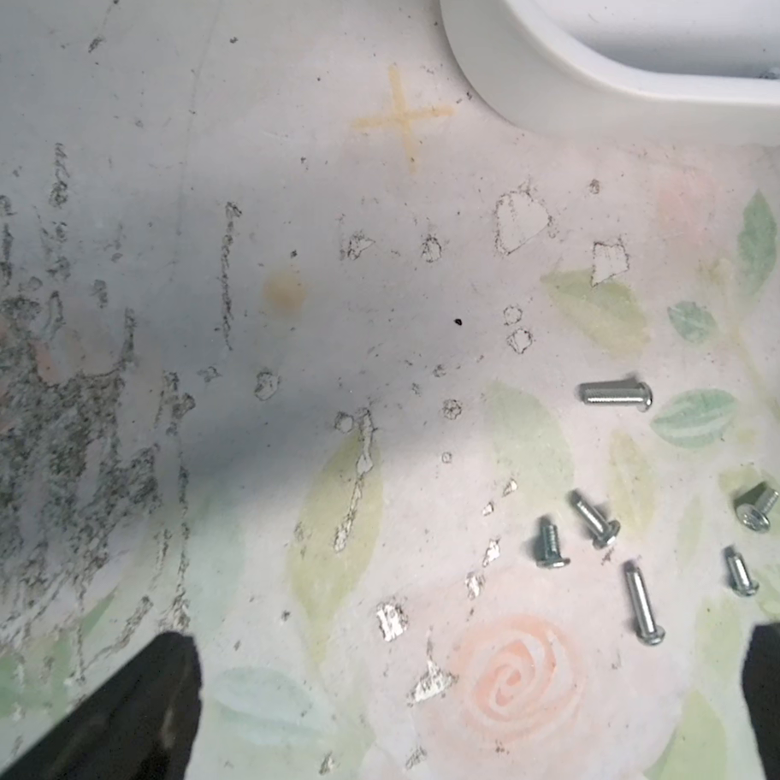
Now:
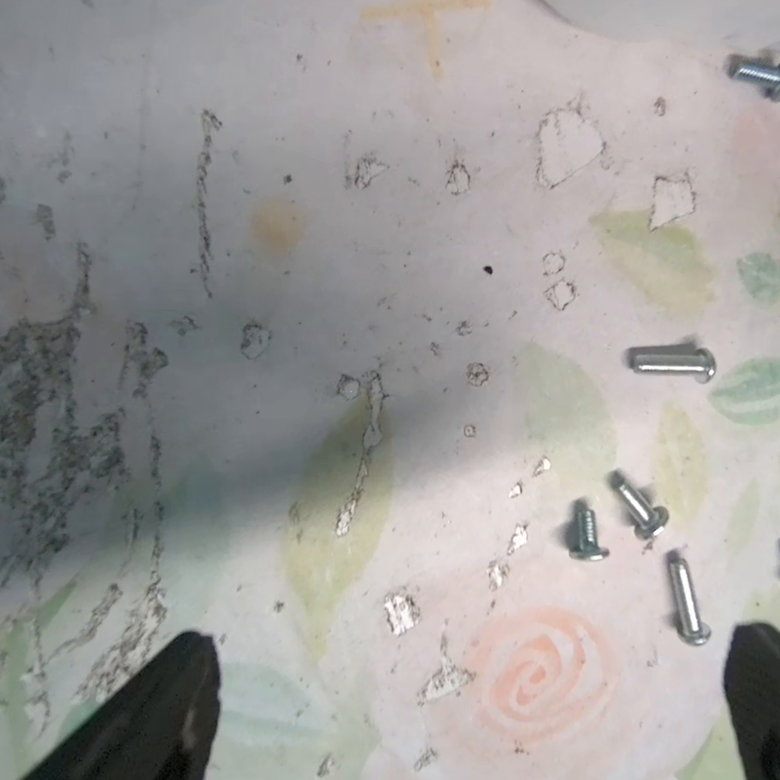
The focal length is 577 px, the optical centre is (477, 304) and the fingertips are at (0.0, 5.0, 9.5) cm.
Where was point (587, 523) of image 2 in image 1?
[550, 536]
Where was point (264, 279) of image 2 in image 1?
[275, 334]
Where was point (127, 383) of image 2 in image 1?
[161, 423]
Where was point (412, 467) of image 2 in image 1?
[399, 490]
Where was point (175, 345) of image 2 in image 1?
[202, 391]
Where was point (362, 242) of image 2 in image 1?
[354, 302]
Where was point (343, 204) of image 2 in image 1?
[338, 272]
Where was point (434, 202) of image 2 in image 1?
[412, 268]
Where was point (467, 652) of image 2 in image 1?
[450, 656]
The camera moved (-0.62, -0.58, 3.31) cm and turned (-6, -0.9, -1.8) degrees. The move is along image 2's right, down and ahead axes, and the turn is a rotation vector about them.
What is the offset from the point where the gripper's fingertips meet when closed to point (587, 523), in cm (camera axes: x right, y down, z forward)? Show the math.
Same point in image 1: (550, 536)
Lens distortion: small
Corrected for the turn = (550, 536) rotated by (6, 0.9, 1.8) degrees = (550, 471)
Shift in y = 471 - 523 = -52 px
Pixels from centre = 471 - 304 = 167 px
Depth = (focal length * move down - pixels from centre * move ahead) / shift = (577 * (-0.58) - 167 * 3.31) / (-52) = (-334.66 - 552.77) / (-52) = -887.43 / (-52) = 17.1 cm
Right of the camera: about 3.3 cm
Down from the camera: about 6.0 cm
Offset = (right, down, depth) - fingertips = (3.3, 6.0, 17.1) - (0.0, 5.0, 9.5) = (3.3, 1.0, 7.6) cm
Between the fingers? no
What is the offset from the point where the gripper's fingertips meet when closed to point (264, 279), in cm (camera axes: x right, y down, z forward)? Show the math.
Same point in image 1: (275, 334)
Lens distortion: small
Corrected for the turn = (275, 334) rotated by (6, 0.9, 1.8) degrees = (285, 267)
Shift in x = 285 - 264 = 21 px
Pixels from centre = 285 - 477 = -192 px
Depth = (focal length * move right - pixels from centre * move ahead) / shift = (577 * (-0.62) - (-192) * 3.31) / 21 = (-357.74 - (-635.52)) / 21 = 277.78 / 21 = 13.2 cm
Right of the camera = (x - centre x) * depth / focal length = (264 - 477) * 13.2 / 577 = -4.9 cm
Down from the camera = (y - centre y) * depth / focal length = (279 - 304) * 13.2 / 577 = -0.6 cm
Offset = (right, down, depth) - fingertips = (-4.9, -0.6, 13.2) - (0.0, 5.0, 9.5) = (-4.9, -5.6, 3.7) cm
Between the fingers? no
